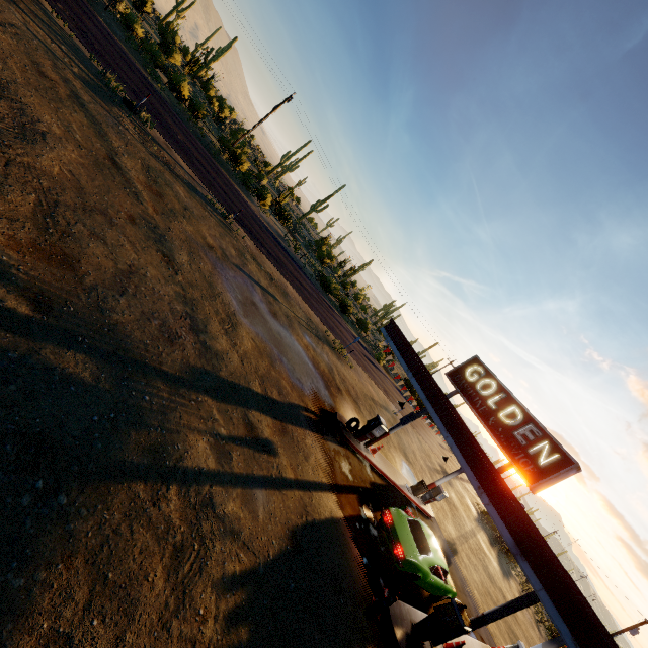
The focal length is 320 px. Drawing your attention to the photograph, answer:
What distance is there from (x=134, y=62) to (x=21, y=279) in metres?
24.5

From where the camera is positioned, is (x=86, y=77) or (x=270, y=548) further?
(x=86, y=77)

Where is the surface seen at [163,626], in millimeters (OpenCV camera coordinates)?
(-2165, 4077, 4371)

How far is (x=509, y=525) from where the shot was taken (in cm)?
785

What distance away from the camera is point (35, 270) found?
597 cm

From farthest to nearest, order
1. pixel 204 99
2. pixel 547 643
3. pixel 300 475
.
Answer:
pixel 204 99
pixel 547 643
pixel 300 475

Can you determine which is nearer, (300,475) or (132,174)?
(300,475)

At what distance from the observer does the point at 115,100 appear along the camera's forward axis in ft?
46.4

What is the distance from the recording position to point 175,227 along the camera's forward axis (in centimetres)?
1223

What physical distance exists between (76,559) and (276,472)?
16.5 feet

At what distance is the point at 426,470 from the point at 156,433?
25988 mm

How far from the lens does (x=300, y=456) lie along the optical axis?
401 inches

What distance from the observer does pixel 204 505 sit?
602cm

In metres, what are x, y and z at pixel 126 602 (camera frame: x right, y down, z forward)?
(-2.55, 3.59, 4.17)

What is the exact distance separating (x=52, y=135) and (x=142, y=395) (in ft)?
26.3

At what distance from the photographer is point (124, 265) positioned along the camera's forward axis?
822cm

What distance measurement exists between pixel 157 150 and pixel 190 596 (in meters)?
17.2

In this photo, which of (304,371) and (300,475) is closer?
(300,475)

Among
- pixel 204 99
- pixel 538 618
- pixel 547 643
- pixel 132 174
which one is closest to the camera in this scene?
pixel 132 174

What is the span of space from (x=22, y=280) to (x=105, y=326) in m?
1.48

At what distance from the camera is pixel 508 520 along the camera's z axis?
7.93m

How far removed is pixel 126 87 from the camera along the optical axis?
16.6 m

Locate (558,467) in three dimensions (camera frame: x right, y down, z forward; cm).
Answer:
(706, 432, 977)
